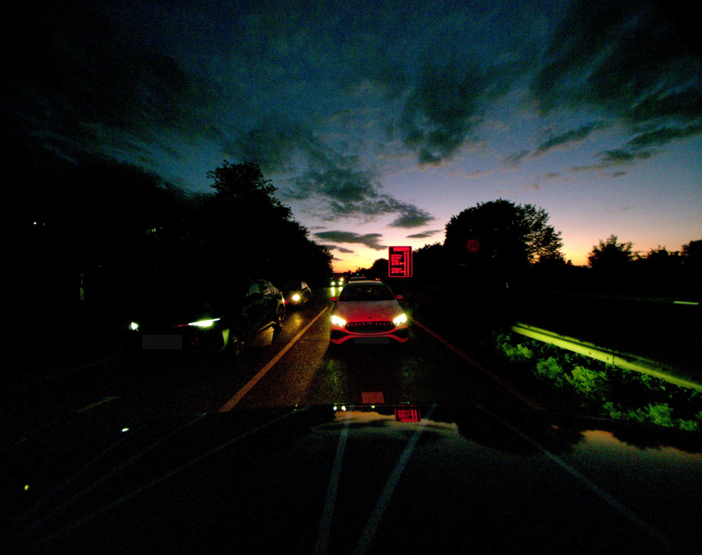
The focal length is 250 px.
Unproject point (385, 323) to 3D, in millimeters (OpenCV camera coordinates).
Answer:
(680, 888, 5069)

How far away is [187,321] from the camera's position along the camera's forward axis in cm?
452

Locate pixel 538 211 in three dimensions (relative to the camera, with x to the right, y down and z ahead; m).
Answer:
(22.29, -8.26, 29.58)

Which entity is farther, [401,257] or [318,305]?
[401,257]

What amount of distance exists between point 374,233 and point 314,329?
19.3 m

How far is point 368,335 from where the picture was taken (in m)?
4.82

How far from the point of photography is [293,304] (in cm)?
1246

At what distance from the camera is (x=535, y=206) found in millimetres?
29688

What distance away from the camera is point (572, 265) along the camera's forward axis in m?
59.5

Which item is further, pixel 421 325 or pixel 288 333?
pixel 421 325

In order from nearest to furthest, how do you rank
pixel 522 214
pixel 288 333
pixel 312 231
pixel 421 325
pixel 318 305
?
pixel 288 333, pixel 421 325, pixel 318 305, pixel 522 214, pixel 312 231

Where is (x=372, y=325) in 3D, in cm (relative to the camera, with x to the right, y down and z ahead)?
(41, 91, 500)

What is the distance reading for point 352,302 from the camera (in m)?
8.04

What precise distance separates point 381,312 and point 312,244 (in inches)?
2317

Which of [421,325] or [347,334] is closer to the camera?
[347,334]

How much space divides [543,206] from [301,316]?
104 ft

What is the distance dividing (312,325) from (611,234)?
3864 centimetres

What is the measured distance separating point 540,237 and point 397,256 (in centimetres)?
1784

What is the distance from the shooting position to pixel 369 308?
19.5ft

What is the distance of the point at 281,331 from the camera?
7773 millimetres

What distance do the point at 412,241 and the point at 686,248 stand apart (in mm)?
79810

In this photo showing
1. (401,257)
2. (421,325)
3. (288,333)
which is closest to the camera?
(288,333)

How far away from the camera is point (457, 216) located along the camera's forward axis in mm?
37554
